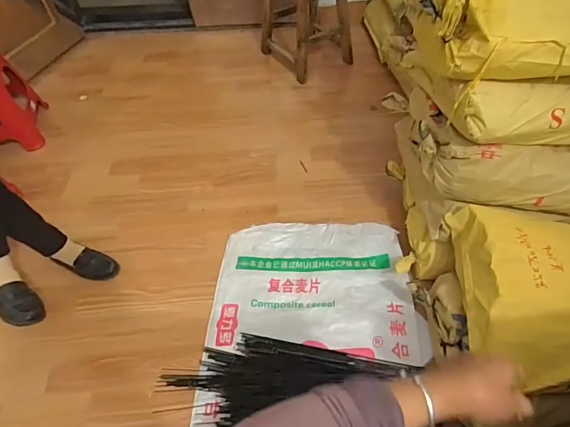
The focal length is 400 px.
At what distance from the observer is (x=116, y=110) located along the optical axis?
210.4cm

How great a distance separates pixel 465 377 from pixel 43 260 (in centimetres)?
149.4

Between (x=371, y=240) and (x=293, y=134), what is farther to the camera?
(x=293, y=134)

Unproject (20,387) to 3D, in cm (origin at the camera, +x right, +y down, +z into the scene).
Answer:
(-75.3, 49.9, 122.6)

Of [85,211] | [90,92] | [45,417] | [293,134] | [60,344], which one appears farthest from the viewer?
[90,92]

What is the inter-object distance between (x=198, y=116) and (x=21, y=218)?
0.948 m

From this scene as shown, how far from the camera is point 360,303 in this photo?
129.0cm

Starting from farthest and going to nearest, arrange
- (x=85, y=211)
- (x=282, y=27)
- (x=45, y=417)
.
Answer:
(x=282, y=27) → (x=85, y=211) → (x=45, y=417)

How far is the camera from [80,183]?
1.772 metres

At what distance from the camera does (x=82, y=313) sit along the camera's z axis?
1.375 metres

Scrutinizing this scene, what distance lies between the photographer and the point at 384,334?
1.216 metres

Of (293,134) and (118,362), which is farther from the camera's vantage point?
(293,134)

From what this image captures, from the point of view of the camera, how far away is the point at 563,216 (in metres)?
1.147

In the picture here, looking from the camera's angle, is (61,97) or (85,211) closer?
(85,211)

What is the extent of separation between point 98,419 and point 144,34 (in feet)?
7.274

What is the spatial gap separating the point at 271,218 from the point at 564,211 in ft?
3.283

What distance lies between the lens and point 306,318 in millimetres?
1272

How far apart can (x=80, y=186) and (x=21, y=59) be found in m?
1.106

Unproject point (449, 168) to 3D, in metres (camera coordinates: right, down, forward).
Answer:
(0.431, -0.118, 0.994)

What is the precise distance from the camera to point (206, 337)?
125.5 cm

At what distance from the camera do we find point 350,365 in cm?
113.4

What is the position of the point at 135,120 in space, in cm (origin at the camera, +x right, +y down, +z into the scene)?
(-72.3, -46.1, 202.9)

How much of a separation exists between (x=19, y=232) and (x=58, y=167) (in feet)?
2.020
